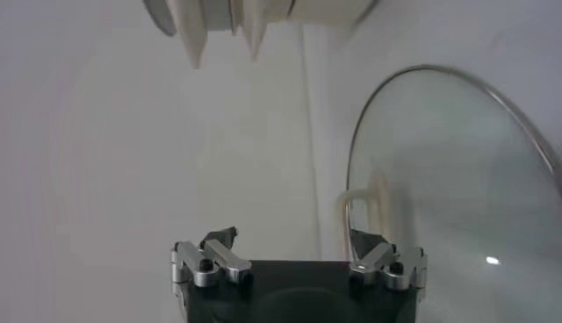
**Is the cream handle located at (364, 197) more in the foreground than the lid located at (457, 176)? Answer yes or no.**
No

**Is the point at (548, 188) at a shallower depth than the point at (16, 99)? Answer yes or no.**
Yes

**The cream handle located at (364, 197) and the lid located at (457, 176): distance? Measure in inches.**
6.2

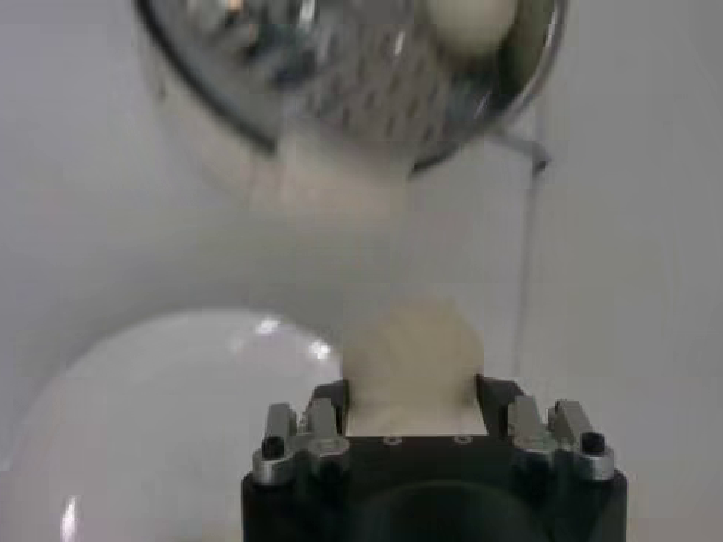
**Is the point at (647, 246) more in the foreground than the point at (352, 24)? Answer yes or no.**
No

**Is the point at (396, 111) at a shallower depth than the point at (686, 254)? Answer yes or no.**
Yes

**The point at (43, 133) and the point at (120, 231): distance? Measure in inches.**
3.8

